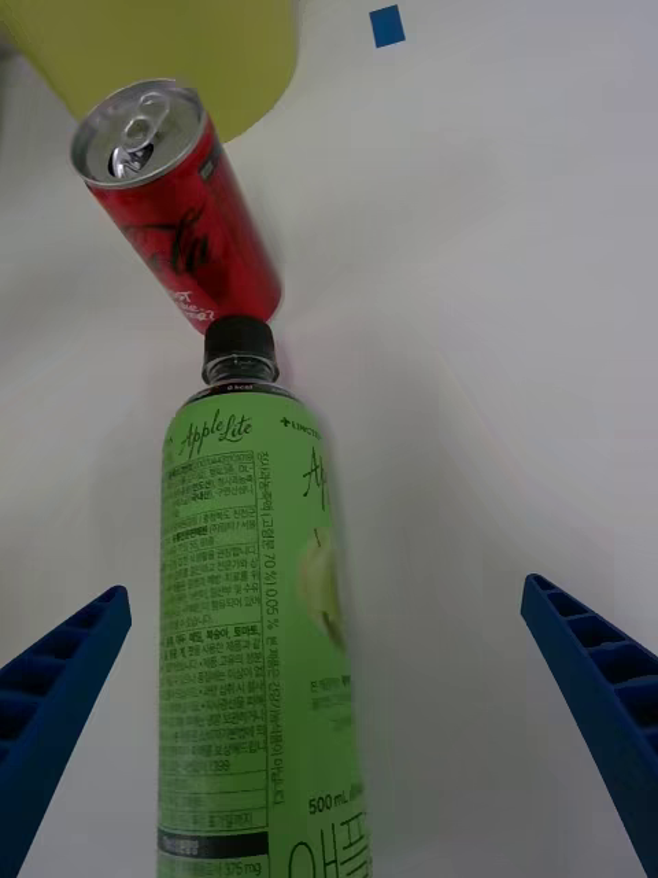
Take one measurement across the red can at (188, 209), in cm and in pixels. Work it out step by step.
Physical size ≈ 4.8 cm
Edges: (129, 242), (236, 183)
Size in the image = √((236 - 129)² + (242 - 183)²) = 122 px
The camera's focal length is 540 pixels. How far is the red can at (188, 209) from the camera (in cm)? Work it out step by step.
Depth = focal length · physical size / size in the image = 540 · 4.8 / 122 = 21.2 cm
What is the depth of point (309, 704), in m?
0.156
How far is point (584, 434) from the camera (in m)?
0.224
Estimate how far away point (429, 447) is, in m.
0.235
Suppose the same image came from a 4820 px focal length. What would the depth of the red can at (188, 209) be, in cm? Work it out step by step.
Depth = focal length · physical size / size in the image = 4820 · 4.8 / 122 = 189.6 cm
